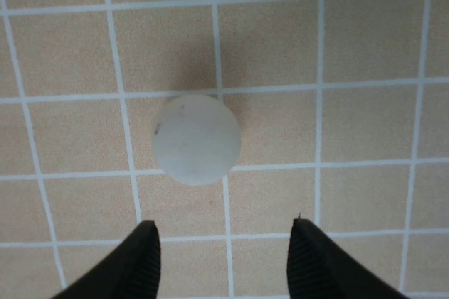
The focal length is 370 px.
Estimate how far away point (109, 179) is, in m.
0.20
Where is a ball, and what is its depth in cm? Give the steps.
Location: (196, 139)
Endpoints: (196, 94), (196, 185)
Apparent span = 185 − 94 = 91 px
True span ≈ 4.0 cm
Depth = focal length × true span / apparent span = 370 × 4.0 / 91 = 16.3 cm
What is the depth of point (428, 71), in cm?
18.0
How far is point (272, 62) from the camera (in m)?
0.18
